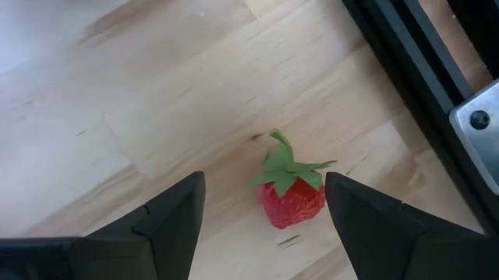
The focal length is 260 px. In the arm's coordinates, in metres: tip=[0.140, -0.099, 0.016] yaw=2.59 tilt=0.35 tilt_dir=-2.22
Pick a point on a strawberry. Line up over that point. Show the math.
Strawberry: pixel (292, 199)
Spot straight below the gripper: (266, 174)
Error right in the image ≈ 0.012 m
Error up in the image ≈ -0.010 m
Image right, in the arm's axes = (cos(yaw), sin(yaw)) = (cos(2.59), sin(2.59)) = (-0.852, 0.524)
Image up, in the arm's axes = (-sin(yaw), cos(yaw)) = (-0.524, -0.852)
Move = error right × image right + error up × image up = 0.012 × (-0.852, 0.524) + (-0.010) × (-0.524, -0.852) = (-0.005, 0.015) m
New position = tip + move = (0.140, -0.099) + (-0.005, 0.015) = (0.135, -0.084) m
Length of the move = √((-0.005)² + 0.015²) = 0.016 m
Lined up already (within 0.02 m)? 0.016 < 0.02, so yes
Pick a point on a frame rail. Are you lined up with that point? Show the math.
Frame rail: pixel (417, 68)
Spot straight below the gripper: (266, 174)
Error right in the image ≈ 0.075 m
Error up in the image ≈ 0.054 m
Image right, in the arm's axes = (cos(yaw), sin(yaw)) = (cos(2.59), sin(2.59)) = (-0.852, 0.524)
Image up, in the arm's axes = (-sin(yaw), cos(yaw)) = (-0.524, -0.852)
Move = error right × image right + error up × image up = 0.075 × (-0.852, 0.524) + 0.054 × (-0.524, -0.852) = (-0.092, -0.007) m
New position = tip + move = (0.140, -0.099) + (-0.092, -0.007) = (0.048, -0.106) m
Length of the move = √((-0.092)² + (-0.007)²) = 0.092 m
Lined up (within 0.02 m)? 0.092 ≥ 0.02, so no
